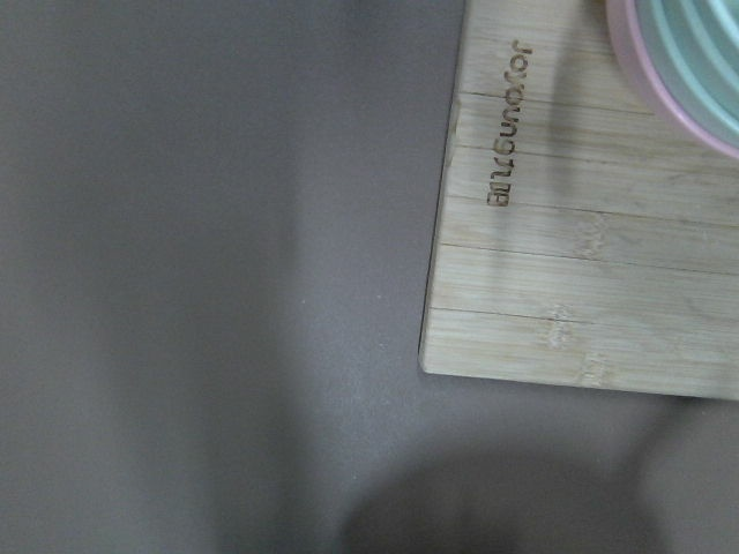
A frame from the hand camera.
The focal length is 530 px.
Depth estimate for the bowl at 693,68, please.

16.0 cm

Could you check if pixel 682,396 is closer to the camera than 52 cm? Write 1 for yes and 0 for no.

1

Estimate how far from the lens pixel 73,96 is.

24.8 cm

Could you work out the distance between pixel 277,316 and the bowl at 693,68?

20.1 cm

